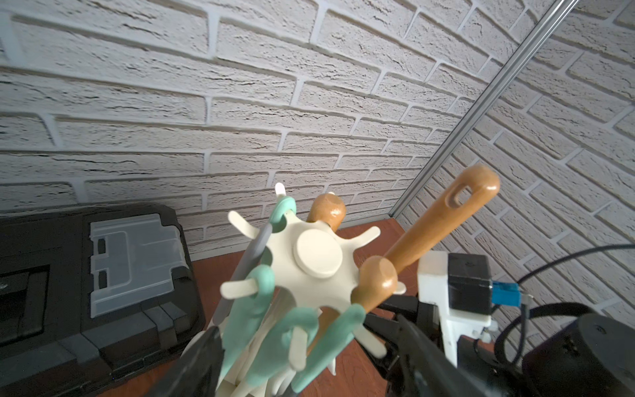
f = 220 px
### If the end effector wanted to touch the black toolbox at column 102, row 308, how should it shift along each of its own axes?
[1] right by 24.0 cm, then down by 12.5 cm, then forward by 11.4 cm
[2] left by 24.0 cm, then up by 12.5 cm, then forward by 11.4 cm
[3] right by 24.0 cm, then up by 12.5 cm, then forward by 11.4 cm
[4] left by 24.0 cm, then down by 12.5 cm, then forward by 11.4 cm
[4]

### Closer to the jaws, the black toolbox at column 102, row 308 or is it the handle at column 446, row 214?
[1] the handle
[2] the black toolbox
[1]

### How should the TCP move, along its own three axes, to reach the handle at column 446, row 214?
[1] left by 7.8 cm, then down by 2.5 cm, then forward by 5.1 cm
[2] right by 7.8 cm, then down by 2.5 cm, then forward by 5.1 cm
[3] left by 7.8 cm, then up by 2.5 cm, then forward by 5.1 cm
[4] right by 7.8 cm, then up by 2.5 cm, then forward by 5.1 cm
[4]

